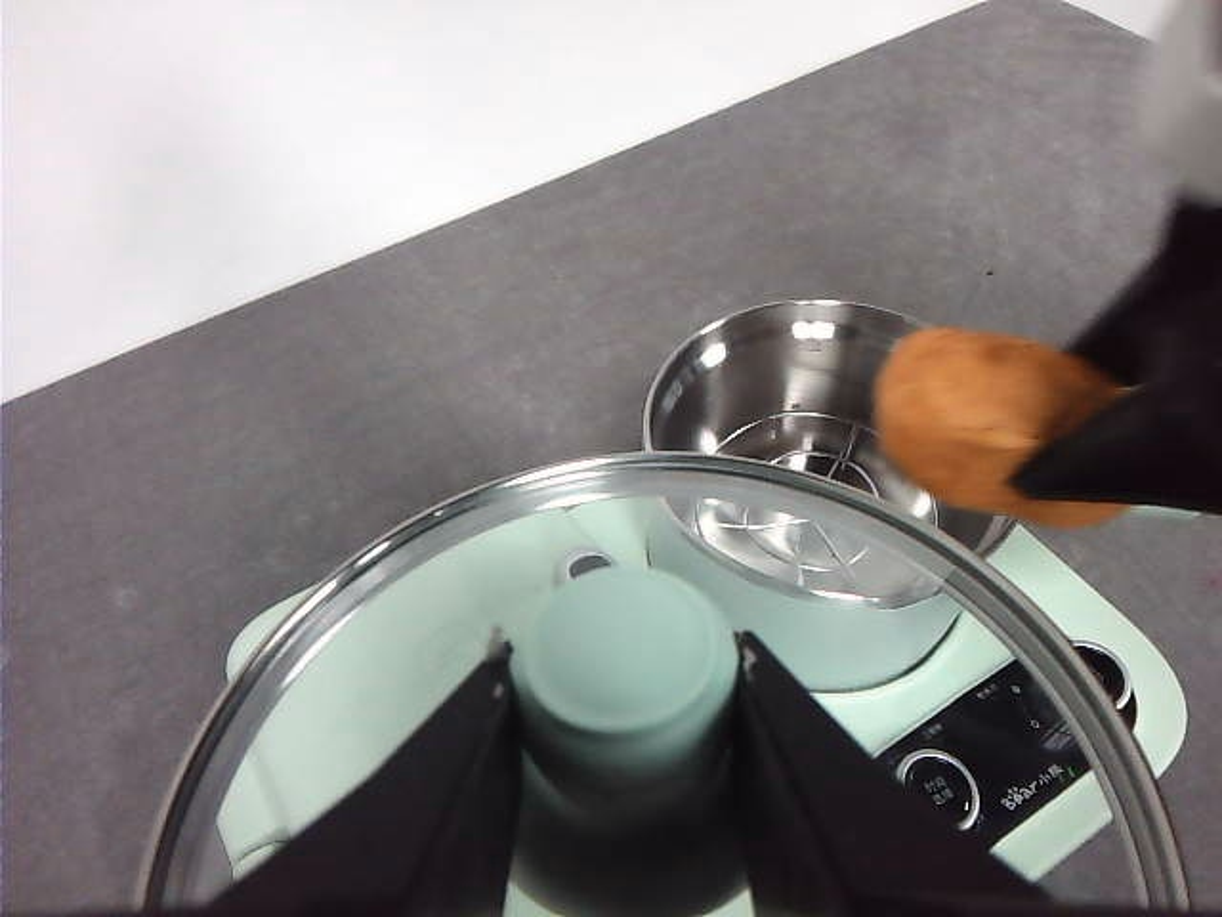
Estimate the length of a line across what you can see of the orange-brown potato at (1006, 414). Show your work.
Actual span ≈ 4.8 cm
Edges: (986, 511), (1022, 339)
Span in the image = √((1022 - 986)² + (511 - 339)²) = 176 px
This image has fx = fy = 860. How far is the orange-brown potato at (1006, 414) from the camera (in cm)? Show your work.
Depth = focal length × actual span / span in the image = 860 × 4.8 / 176 = 23.5 cm
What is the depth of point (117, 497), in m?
0.526
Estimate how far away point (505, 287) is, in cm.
63.0
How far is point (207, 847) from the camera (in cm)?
14.1
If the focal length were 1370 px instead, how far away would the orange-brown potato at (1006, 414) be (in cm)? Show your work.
Depth = focal length × actual span / span in the image = 1370 × 4.8 / 176 = 37.4 cm
